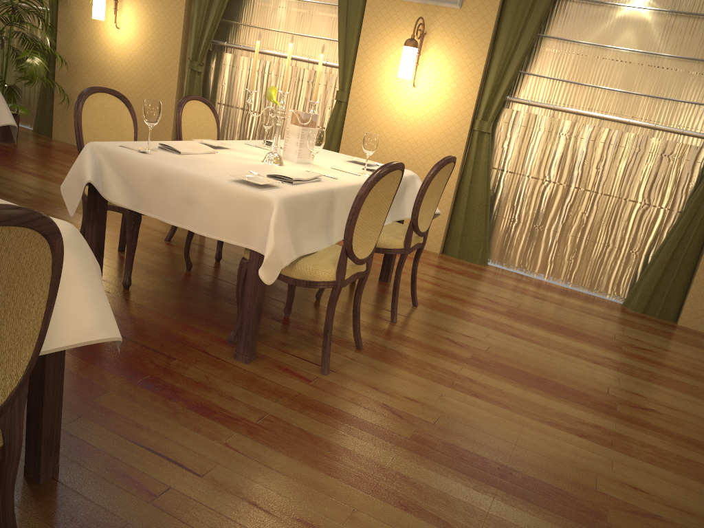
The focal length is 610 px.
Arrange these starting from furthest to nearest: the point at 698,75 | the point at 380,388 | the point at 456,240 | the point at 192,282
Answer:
the point at 456,240 → the point at 698,75 → the point at 192,282 → the point at 380,388

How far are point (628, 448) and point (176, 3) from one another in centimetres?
535

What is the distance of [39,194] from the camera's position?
4552 mm

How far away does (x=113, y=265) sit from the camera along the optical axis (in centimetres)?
345

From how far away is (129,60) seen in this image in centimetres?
611

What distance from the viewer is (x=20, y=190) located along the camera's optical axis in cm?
454

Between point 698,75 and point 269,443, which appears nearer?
point 269,443

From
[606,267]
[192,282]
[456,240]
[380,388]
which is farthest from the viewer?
[456,240]

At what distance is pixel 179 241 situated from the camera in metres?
4.10

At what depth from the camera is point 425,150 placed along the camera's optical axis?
5004 millimetres

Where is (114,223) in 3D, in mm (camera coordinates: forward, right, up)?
(4204, -1638, 277)

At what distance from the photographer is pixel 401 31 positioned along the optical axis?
4908 millimetres

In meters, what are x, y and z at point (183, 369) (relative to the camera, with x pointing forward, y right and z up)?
(2.49, -0.69, -0.43)

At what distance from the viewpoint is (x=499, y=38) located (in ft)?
15.2

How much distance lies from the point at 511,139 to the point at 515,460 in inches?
125

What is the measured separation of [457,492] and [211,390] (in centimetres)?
100

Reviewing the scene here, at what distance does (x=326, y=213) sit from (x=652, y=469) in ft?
5.68

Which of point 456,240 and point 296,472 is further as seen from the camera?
point 456,240

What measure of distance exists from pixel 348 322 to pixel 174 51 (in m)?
3.88

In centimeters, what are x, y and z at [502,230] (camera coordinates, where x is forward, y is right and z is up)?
(504, 125, 28)

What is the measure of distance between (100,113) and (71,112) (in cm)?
380

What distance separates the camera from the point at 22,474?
1751mm
